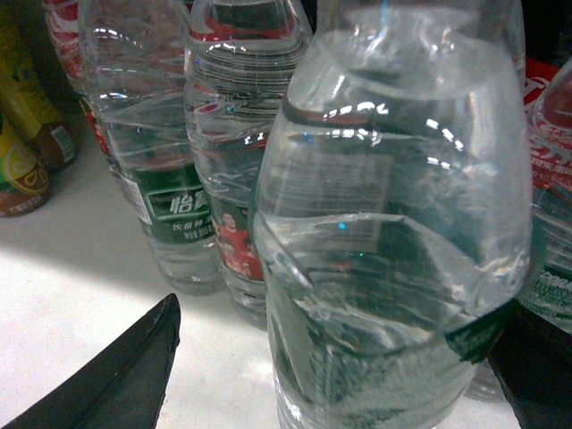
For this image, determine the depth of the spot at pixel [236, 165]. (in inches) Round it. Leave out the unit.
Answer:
6
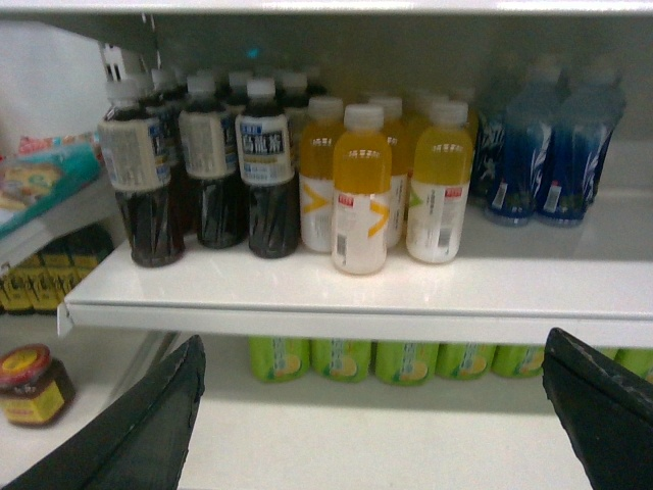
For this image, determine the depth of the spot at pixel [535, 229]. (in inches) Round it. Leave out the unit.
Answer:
23
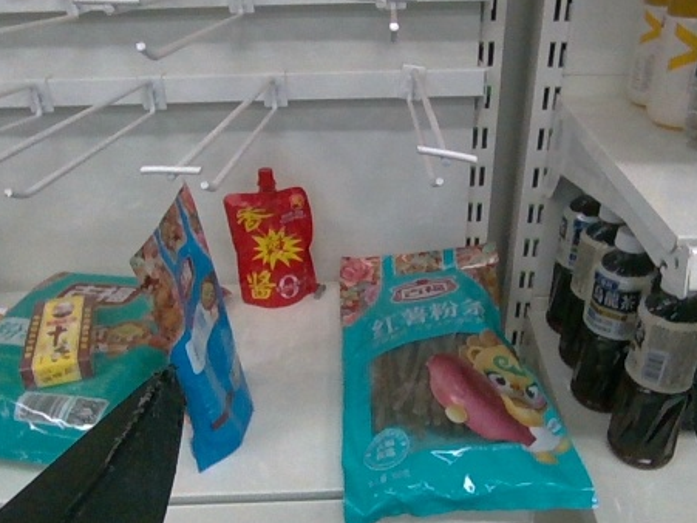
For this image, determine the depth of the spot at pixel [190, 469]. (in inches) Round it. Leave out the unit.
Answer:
22
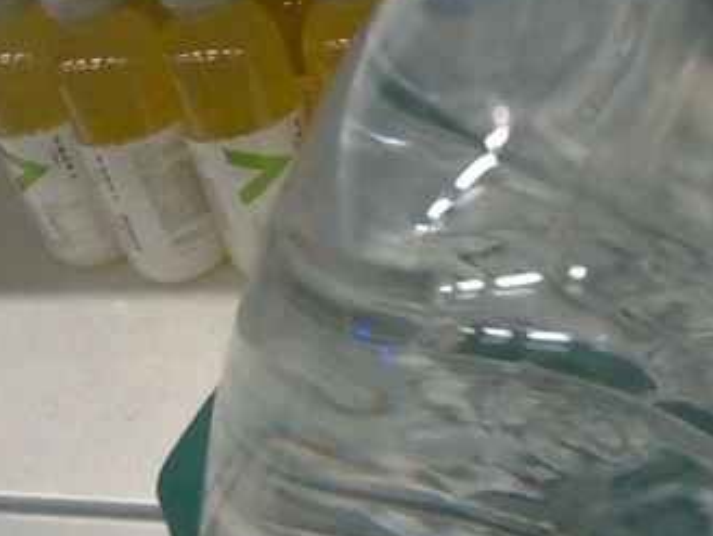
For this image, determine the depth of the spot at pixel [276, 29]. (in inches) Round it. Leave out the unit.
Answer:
17
